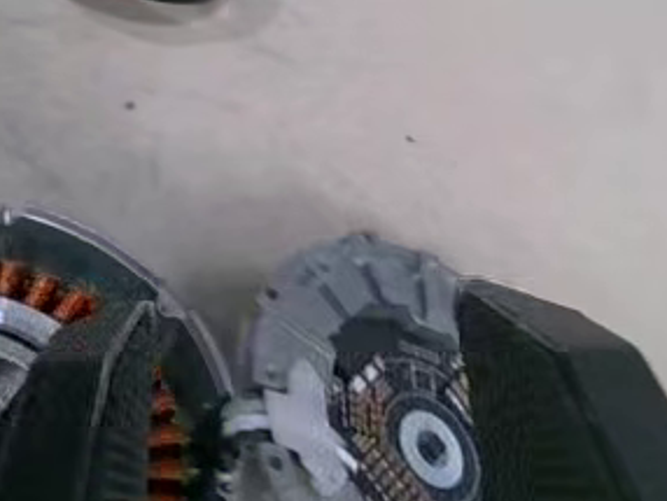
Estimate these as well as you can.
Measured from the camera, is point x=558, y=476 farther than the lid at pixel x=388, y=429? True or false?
false

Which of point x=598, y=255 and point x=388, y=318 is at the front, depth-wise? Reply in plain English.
Between point x=598, y=255 and point x=388, y=318, the one more in the foreground is point x=388, y=318.

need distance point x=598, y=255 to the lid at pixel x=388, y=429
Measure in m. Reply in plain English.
Measured in 3D, the distance from point x=598, y=255 to the lid at pixel x=388, y=429 is 0.10 metres.

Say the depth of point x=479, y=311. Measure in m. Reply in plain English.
Seen from the camera, point x=479, y=311 lies at a depth of 0.10 metres.

